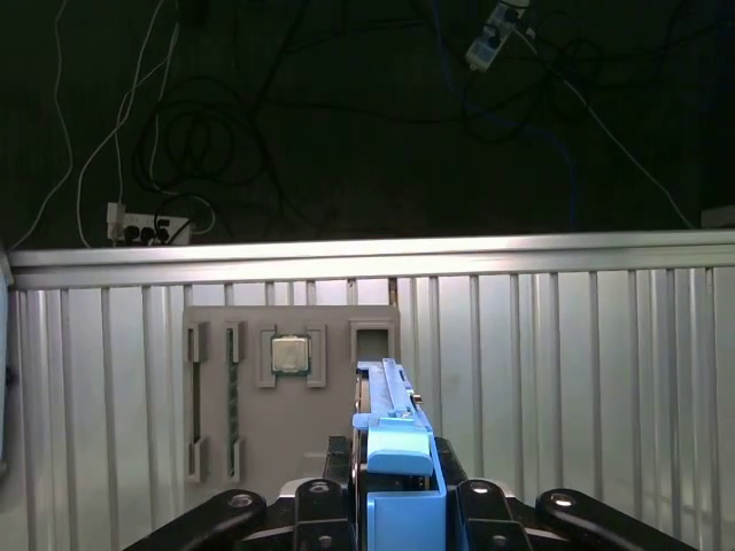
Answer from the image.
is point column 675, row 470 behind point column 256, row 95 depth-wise No
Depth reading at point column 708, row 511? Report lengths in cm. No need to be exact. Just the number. 45
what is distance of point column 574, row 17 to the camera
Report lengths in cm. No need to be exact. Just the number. 128
